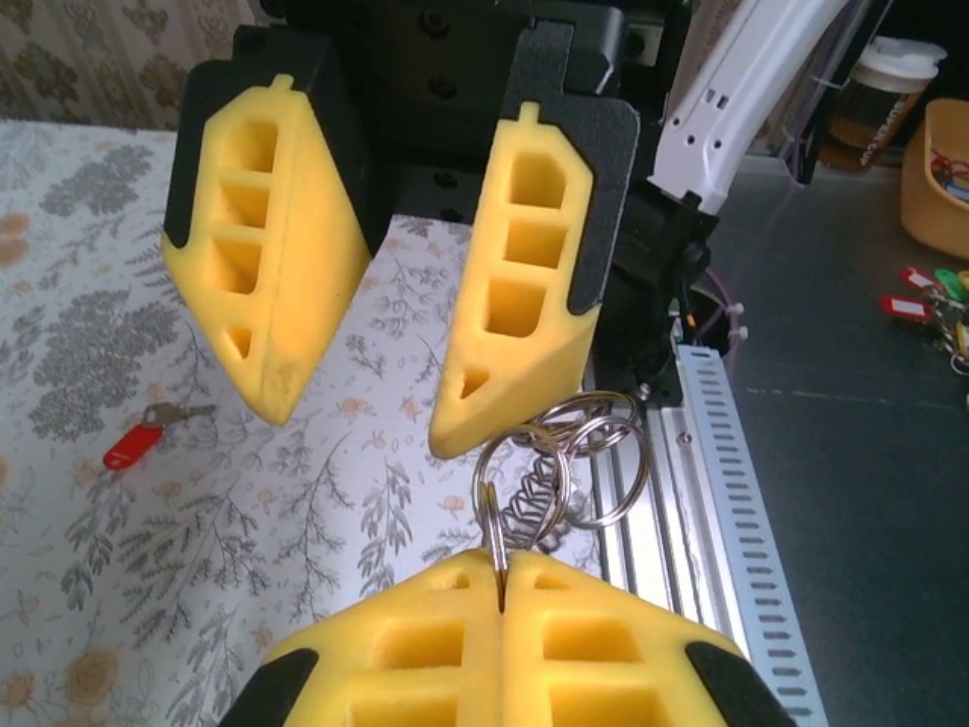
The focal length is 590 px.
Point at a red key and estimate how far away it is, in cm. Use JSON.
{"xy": [140, 439], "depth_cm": 43.3}
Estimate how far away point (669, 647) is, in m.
0.063
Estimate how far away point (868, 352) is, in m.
0.556
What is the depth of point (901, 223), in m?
0.682
